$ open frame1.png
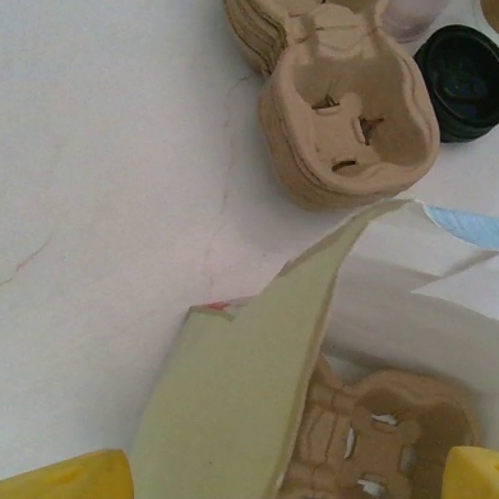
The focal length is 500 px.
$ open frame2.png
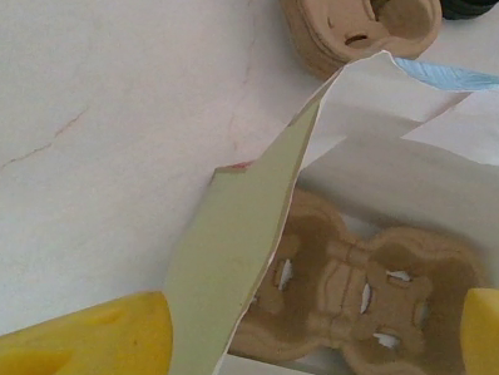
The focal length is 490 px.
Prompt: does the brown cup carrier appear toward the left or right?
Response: right

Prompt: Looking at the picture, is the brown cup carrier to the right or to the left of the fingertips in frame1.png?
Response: right

